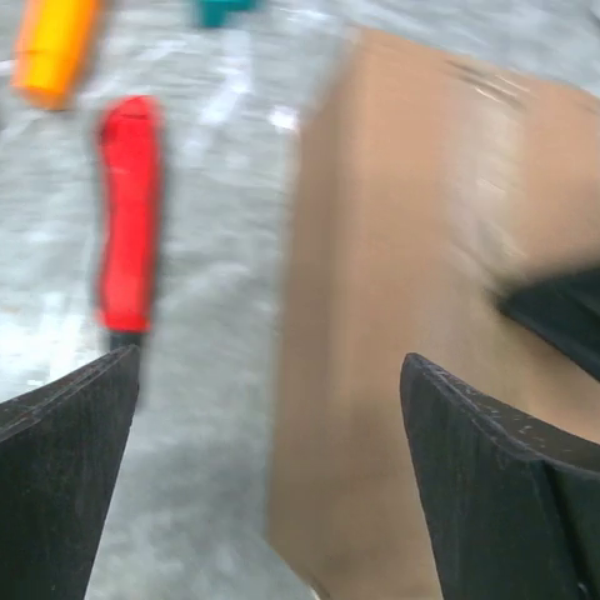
In this image, the red utility knife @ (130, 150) sits on the gripper's left.
To line the gripper up with the box @ (453, 184), it needs to move 8.6 centimetres right.
